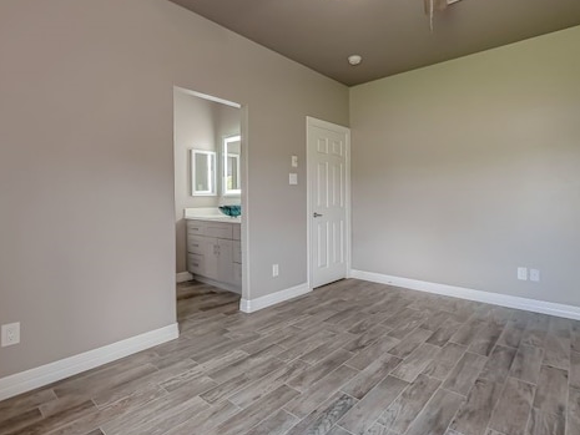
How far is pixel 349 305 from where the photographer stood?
3.48 m

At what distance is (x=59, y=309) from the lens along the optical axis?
87.3 inches

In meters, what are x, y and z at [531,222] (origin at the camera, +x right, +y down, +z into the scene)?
(2.48, 0.04, 3.12)

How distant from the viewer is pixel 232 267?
3.91m

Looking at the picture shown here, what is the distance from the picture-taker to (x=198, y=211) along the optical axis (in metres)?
4.93

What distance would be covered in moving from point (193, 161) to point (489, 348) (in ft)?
14.1

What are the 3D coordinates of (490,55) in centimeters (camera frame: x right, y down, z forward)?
(222, -180, 327)

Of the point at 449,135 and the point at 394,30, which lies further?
the point at 449,135

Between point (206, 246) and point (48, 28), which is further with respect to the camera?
point (206, 246)

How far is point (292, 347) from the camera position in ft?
8.48

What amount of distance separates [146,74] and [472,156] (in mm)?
3384

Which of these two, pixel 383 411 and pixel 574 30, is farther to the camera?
pixel 574 30

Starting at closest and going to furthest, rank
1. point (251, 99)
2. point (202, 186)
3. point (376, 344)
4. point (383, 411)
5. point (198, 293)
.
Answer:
point (383, 411) < point (376, 344) < point (251, 99) < point (198, 293) < point (202, 186)

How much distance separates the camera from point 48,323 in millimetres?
2180

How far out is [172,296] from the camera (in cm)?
277

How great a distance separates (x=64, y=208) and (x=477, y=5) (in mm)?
3522

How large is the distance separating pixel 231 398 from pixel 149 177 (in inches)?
66.8

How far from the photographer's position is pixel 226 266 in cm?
399

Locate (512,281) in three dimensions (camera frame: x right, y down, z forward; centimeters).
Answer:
(236, 66, 328)

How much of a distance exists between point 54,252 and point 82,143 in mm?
743

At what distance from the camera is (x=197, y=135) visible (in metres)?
4.92

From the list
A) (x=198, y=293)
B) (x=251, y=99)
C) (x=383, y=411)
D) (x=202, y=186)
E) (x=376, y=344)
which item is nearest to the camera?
(x=383, y=411)

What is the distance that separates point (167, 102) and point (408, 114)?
9.56ft
